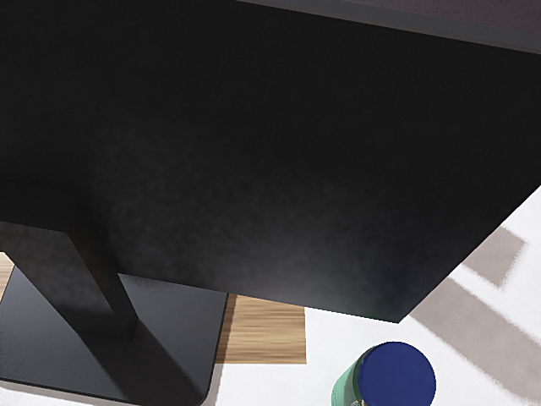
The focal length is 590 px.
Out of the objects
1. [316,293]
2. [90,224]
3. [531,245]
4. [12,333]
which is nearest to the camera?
[90,224]

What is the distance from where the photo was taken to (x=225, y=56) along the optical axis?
8.57 inches

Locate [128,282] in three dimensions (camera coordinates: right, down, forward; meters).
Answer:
(-0.144, 0.081, 0.601)

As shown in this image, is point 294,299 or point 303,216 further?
point 294,299

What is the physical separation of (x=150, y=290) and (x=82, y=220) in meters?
0.254

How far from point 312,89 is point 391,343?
0.983ft

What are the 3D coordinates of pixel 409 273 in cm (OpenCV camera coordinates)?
(8.8, 4.5, 37.4)

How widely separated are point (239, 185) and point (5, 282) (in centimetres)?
40.0

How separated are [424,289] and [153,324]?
11.65 inches

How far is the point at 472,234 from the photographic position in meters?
0.312

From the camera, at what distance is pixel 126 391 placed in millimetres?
555

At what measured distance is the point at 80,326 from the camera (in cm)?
54.5

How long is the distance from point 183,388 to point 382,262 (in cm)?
28.2

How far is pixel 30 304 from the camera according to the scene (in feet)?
1.917

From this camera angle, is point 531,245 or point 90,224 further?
point 531,245

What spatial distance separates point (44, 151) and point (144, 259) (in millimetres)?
144

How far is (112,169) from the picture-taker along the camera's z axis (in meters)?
0.313

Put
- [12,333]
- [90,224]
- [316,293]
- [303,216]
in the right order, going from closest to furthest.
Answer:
[303,216] < [90,224] < [316,293] < [12,333]

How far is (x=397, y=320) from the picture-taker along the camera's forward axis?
1.517 feet

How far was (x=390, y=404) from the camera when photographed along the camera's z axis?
449mm

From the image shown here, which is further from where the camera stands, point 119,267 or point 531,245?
point 531,245

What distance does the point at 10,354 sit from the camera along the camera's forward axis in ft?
1.844

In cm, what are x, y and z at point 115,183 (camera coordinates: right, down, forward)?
(-8.6, -1.1, 32.8)
